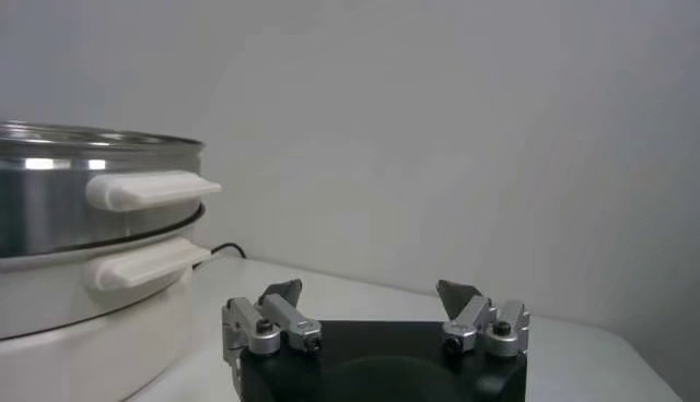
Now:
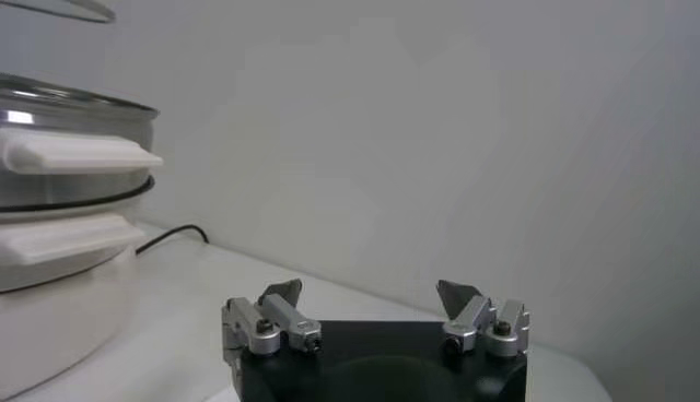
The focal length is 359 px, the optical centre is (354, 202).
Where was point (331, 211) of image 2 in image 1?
[360, 215]
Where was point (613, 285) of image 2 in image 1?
[639, 258]
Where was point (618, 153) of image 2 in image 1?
[629, 131]
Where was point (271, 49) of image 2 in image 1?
[287, 71]
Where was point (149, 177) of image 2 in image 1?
[200, 203]
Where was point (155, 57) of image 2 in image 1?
[180, 90]
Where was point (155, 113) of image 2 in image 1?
[203, 145]
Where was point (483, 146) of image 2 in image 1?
[498, 139]
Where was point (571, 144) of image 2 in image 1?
[582, 128]
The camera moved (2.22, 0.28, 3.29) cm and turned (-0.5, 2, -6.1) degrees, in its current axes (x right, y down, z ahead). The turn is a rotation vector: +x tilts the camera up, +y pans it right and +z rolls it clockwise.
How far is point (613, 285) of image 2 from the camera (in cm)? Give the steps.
Match in image 1: (639, 258)
Lens distortion: small
With the camera's turn undone = (639, 258) rotated by (0.5, -2, 6.1) degrees = (612, 282)
Disparity in y = 282 − 285 = -3 px, too small to triangulate
Estimated depth ≈ 47.8 cm
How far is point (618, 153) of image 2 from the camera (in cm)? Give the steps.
Match in image 1: (629, 131)
Lens distortion: small
With the camera's turn undone = (629, 131) rotated by (0.5, -2, 6.1) degrees = (616, 158)
Disparity in y = 158 − 153 = 5 px, too small to triangulate
Estimated depth ≈ 45.4 cm
